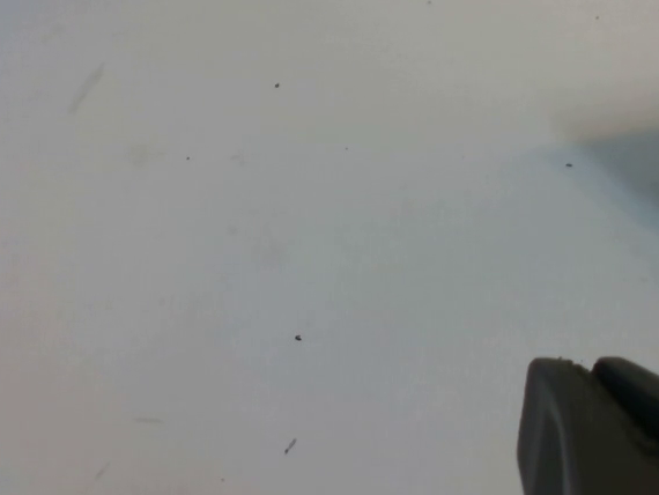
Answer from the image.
Prompt: hey which is further back, pixel (x=235, y=120) or pixel (x=311, y=345)
Response: Pixel (x=235, y=120).

Prompt: depth of pixel (x=198, y=322)
Response: 27.2 cm.

Prompt: What's the distance between pixel (x=494, y=52) and pixel (x=153, y=91)?
Response: 18.7 cm.

